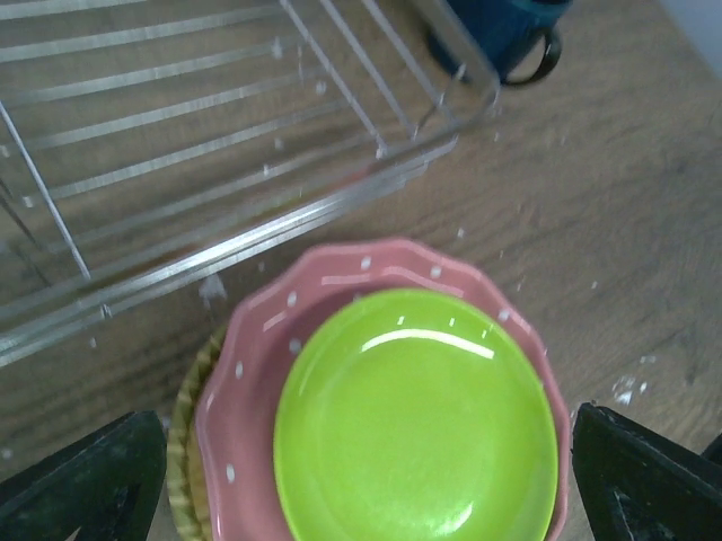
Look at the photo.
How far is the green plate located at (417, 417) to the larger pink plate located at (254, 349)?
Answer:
Around 8.8 cm.
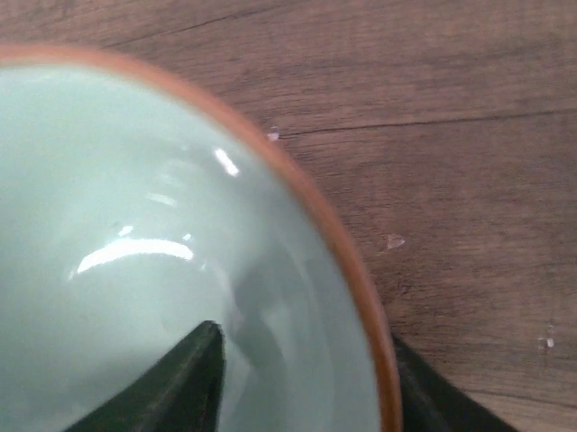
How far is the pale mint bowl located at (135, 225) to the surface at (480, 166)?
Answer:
Around 12.1 cm.
